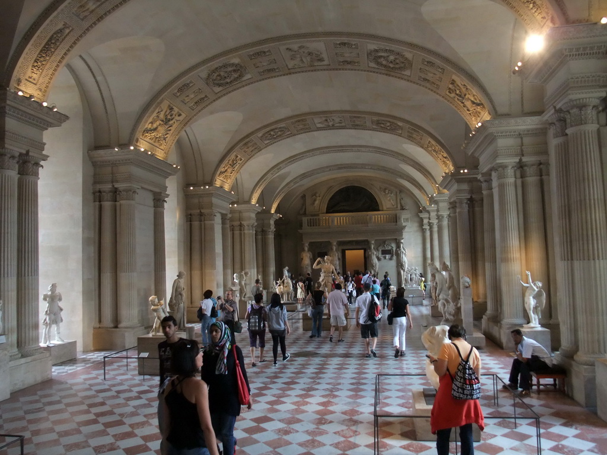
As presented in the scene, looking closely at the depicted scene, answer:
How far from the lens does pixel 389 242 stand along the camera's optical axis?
34219mm

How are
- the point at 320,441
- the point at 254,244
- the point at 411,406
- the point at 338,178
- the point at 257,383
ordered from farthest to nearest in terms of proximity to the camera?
the point at 338,178
the point at 254,244
the point at 257,383
the point at 411,406
the point at 320,441

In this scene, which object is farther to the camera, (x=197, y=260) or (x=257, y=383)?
(x=197, y=260)

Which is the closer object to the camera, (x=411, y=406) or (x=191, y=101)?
(x=411, y=406)

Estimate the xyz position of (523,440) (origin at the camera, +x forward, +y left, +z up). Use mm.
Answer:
(5625, -2588, -2511)

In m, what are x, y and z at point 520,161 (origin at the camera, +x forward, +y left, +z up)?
(11.49, -5.23, 1.59)

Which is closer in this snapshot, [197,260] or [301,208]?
[197,260]

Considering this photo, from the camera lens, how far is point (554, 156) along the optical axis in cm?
776

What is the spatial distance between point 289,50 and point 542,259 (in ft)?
28.4

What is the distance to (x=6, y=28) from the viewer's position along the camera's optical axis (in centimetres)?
891

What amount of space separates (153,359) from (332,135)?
15373 mm

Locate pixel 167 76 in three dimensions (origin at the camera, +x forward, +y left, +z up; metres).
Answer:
(13.43, 3.83, 4.24)

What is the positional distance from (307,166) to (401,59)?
1497cm

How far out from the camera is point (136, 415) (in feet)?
23.0

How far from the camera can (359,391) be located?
796cm

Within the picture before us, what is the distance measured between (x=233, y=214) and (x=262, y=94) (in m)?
9.26

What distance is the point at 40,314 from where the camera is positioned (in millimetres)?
12695

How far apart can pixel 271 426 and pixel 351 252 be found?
34846mm

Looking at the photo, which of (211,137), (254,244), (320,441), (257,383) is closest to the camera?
(320,441)

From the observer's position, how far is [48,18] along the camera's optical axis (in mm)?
9102

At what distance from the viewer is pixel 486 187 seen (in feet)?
45.3

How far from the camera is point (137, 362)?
10.4 m

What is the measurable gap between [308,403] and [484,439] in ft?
8.76
